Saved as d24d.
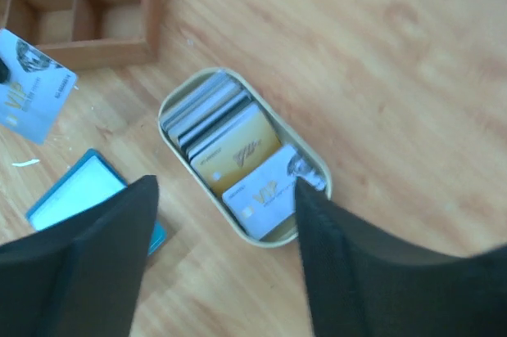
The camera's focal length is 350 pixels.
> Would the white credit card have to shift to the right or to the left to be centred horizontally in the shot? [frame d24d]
right
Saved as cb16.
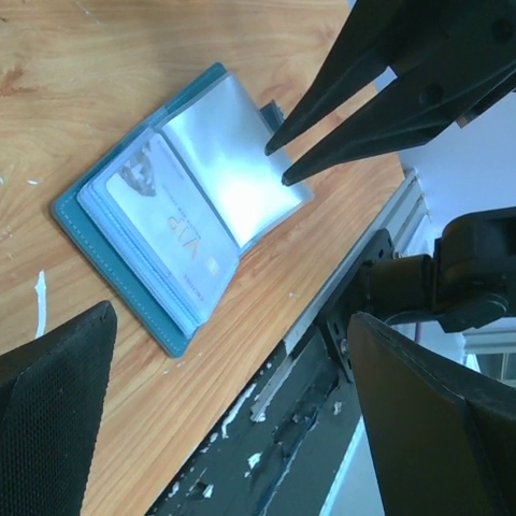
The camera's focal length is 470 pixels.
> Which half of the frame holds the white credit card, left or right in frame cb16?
left
